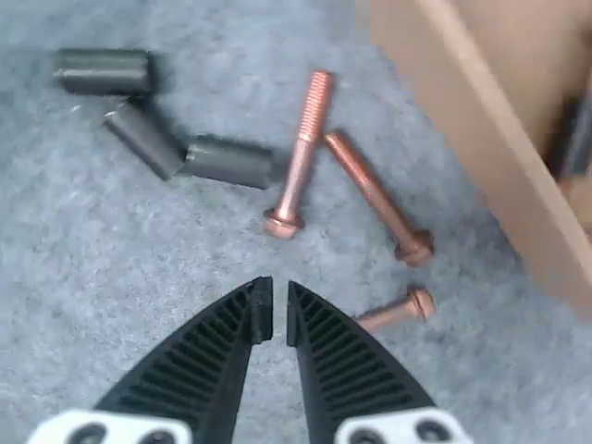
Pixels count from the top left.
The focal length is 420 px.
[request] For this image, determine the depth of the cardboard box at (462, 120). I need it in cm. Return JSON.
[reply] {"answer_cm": 15.0}
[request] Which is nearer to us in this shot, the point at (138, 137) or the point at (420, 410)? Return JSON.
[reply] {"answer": "point at (420, 410)"}
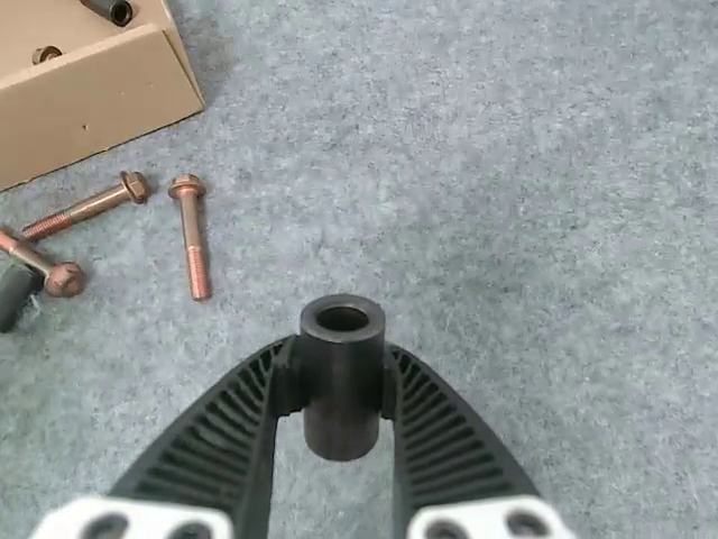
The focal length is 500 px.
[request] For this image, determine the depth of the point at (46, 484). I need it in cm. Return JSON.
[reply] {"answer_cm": 24.7}
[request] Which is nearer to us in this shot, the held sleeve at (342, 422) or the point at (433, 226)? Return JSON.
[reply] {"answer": "held sleeve at (342, 422)"}
